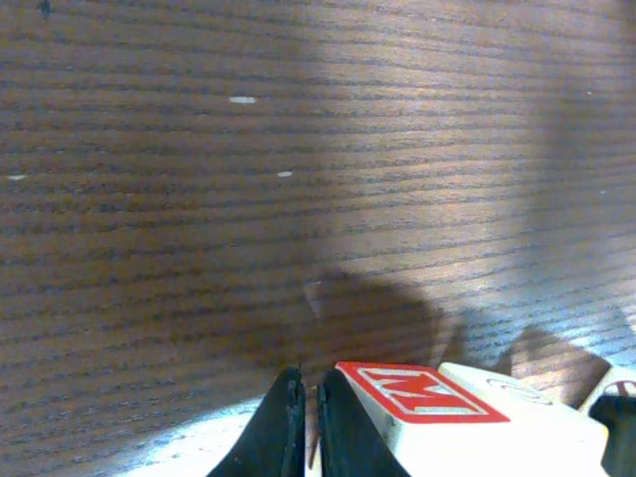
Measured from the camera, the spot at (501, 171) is 12 cm away.
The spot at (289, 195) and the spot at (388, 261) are 3 cm apart.
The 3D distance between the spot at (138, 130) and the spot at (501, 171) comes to 9 cm.
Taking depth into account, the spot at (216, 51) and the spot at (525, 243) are 10 cm apart.
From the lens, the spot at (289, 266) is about 10 cm away.
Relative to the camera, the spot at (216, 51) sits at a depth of 9 cm.
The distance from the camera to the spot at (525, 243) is 13 cm.
